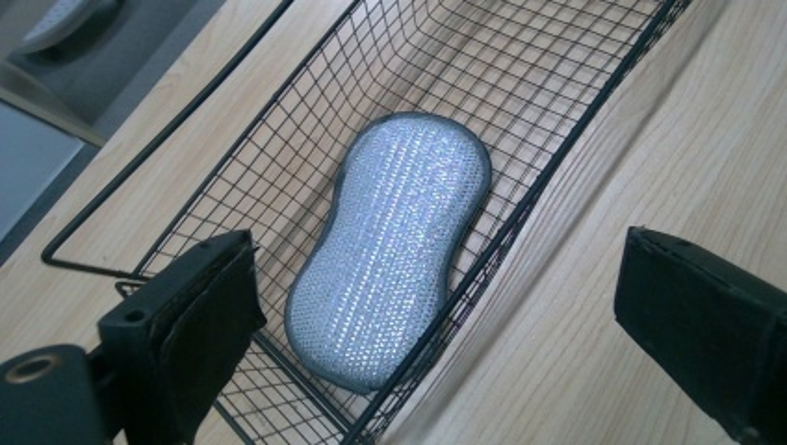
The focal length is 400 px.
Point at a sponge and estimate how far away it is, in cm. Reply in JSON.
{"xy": [394, 245], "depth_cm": 23.7}
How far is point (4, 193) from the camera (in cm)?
111.5
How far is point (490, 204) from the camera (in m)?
0.249
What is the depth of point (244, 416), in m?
0.251
